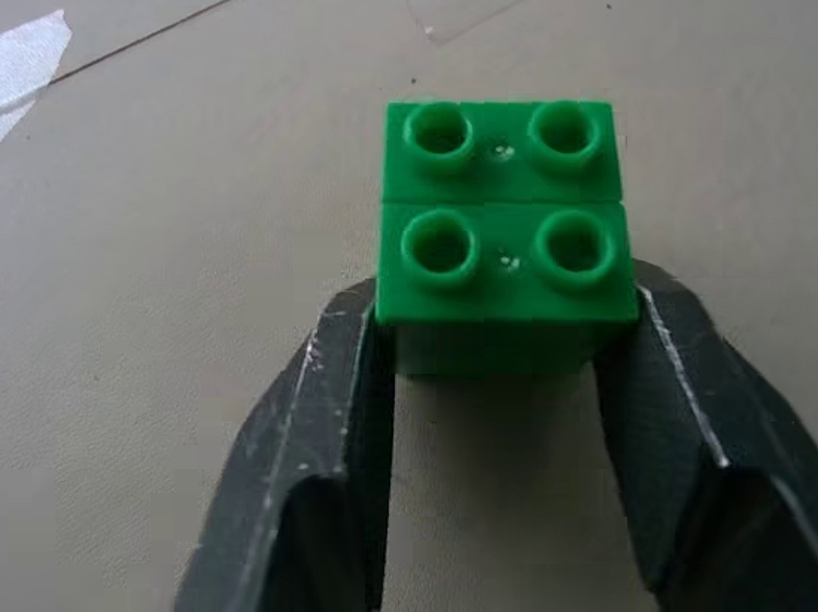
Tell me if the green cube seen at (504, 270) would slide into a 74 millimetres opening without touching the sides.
Yep
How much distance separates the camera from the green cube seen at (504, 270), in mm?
Approx. 77 millimetres
